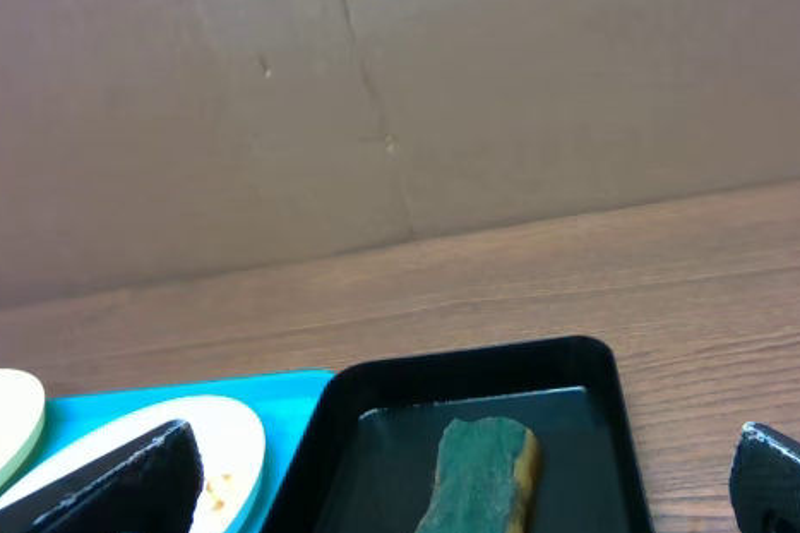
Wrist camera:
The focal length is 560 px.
The side-to-side move that centers the gripper on the sponge is 1.3 centimeters to the right.
The side-to-side move that centers the gripper on the white plate at pixel (225, 424) is 16.7 centimeters to the left.
The side-to-side move that centers the gripper on the tray at pixel (352, 501) is 6.6 centimeters to the left.
Projected onto the approach axis, the distance from the fingertips to the white plate at pixel (225, 424) comes to 22.6 centimeters.
Measured in the wrist cam image, the tray at pixel (352, 501)'s vertical distance from the end effector's aim line is 19.7 centimeters down.
